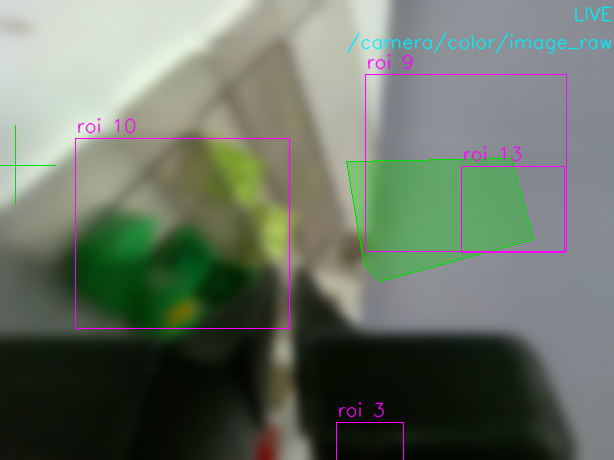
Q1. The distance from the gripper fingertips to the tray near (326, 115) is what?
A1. about 19.8 cm

